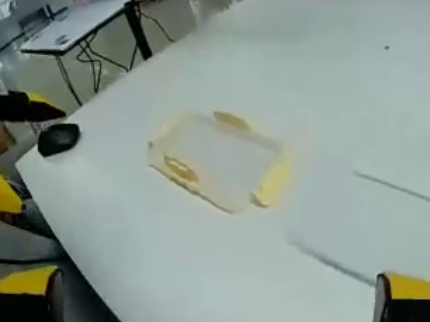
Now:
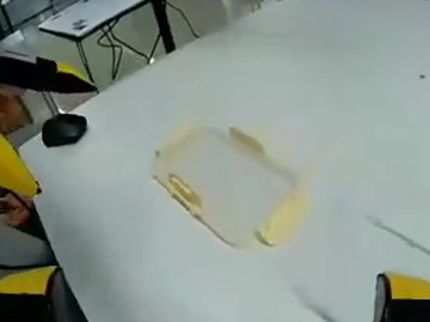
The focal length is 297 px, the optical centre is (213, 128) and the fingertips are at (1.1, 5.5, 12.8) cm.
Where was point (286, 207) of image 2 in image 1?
[275, 172]
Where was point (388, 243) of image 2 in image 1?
[374, 191]
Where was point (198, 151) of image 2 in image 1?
[189, 137]
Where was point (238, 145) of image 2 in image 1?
[223, 126]
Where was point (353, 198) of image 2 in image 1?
[335, 157]
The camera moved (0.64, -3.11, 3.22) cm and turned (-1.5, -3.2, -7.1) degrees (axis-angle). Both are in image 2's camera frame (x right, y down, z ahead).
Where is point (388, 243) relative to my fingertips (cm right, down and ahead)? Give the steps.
Same point in image 1: (374, 191)
Lens distortion: too large to triangulate
Depth: about 23.0 cm
Right of the camera: about 16.6 cm
Down from the camera: about 10.9 cm
Offset = (right, down, depth) - fingertips = (16.6, 10.9, 23.0) - (1.1, 5.5, 12.8) = (15.5, 5.4, 10.2) cm
Between the fingers? no
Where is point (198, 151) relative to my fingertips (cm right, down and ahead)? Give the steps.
Same point in image 1: (189, 137)
Lens distortion: small
Without the rotation = (189, 137) rotated by (1.5, 3.2, 7.1) degrees = (205, 127)
Parallax in y = 127 - 151 = -24 px
Pixels from centre = 127 - 128 = -1 px
Depth = (focal length * move down - pixels from centre * move ahead) / parallax = (297 * (-3.11) - (-1) * 3.22) / (-24) = (-923.67 - (-3.22)) / (-24) = -920.45 / (-24) = 38.4 cm
Right of the camera = (x - centre x) * depth / focal length = (198 - 213) * 38.4 / 297 = -1.9 cm
Down from the camera = (y - centre y) * depth / focal length = (151 - 128) * 38.4 / 297 = 3.0 cm
Offset = (right, down, depth) - fingertips = (-1.9, 3.0, 38.4) - (1.1, 5.5, 12.8) = (-3.0, -2.5, 25.6) cm
Between the fingers? no
